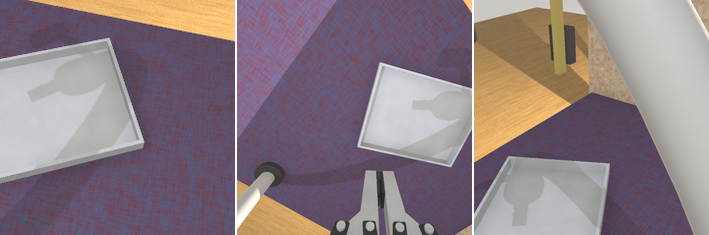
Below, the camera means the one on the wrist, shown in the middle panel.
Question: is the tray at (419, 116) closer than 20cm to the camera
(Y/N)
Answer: N.

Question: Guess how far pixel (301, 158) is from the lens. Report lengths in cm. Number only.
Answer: 48.9

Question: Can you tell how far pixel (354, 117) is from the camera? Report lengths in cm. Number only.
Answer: 42.8

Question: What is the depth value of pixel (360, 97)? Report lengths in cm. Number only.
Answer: 40.6

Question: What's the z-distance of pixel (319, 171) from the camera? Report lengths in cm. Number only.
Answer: 50.3

